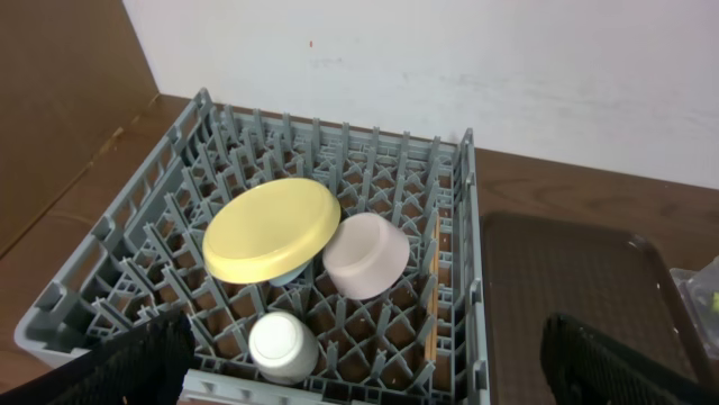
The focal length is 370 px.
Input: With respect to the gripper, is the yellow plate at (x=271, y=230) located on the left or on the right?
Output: left
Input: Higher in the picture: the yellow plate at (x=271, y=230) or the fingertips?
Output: the yellow plate at (x=271, y=230)
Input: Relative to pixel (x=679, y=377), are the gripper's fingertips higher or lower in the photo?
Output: higher
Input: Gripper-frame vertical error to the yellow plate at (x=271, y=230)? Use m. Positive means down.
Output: 0.150
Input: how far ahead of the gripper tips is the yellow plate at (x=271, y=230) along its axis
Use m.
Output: 0.309
